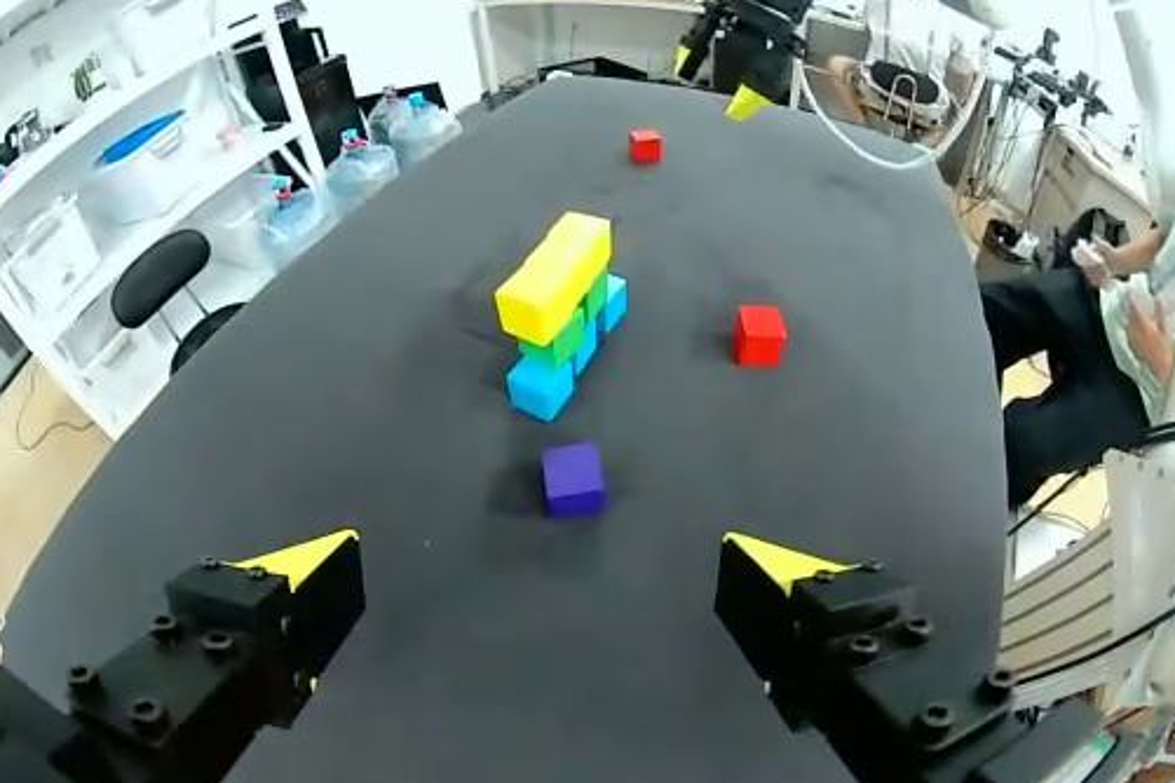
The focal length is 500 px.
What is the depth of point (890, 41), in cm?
143.9
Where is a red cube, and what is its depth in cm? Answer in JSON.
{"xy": [758, 324], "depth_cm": 31.2}
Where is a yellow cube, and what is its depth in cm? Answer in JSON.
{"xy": [549, 284], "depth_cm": 26.8}
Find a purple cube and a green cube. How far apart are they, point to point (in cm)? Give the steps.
Purple cube: at (571, 467), depth ≈ 25.9 cm
Green cube: at (554, 355), depth ≈ 29.0 cm
Gap in the image plane ≈ 6.1 cm
Depth gap = 29.0 - 25.9 = 3.1 cm
Straight-line distance = √(gap in the image plane² + depth gap²) = √(6.1² + 3.1²) = 6.8 cm
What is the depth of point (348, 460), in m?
0.31
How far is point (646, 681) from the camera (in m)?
0.20
